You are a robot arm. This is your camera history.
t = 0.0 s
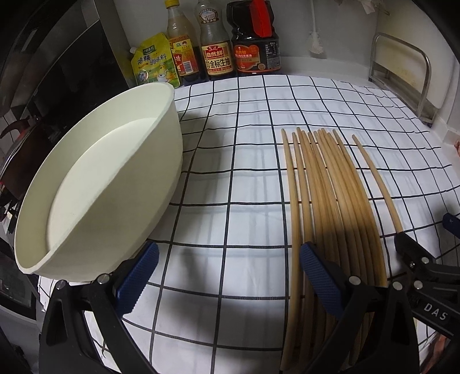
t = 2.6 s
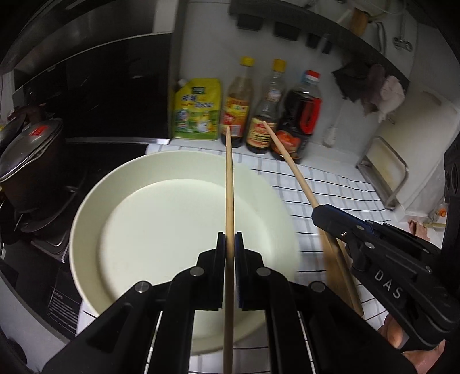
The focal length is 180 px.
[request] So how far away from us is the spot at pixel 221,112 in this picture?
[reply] Somewhere near 17.8 inches.
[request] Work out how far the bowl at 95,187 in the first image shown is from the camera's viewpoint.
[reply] Maybe 6.8 inches.
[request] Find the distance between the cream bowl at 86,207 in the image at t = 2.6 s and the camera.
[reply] The depth is 7.1 inches.
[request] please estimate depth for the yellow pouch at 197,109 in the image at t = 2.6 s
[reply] That's 16.9 inches.
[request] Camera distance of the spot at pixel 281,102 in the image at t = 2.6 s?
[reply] About 15.1 inches from the camera.
